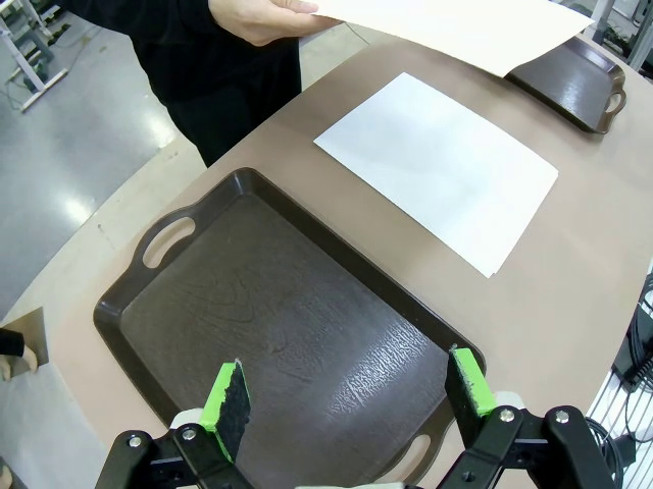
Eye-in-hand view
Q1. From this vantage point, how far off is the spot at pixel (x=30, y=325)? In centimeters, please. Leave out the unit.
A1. 129.7

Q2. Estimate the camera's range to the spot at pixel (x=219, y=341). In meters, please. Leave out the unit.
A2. 0.398

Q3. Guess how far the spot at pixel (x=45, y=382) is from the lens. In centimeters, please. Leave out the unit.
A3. 118.9

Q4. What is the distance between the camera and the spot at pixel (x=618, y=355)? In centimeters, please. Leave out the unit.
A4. 47.9

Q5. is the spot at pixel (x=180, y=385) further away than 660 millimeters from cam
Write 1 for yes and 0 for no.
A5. 0

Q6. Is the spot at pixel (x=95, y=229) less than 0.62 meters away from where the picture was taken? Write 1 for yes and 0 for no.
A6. 0

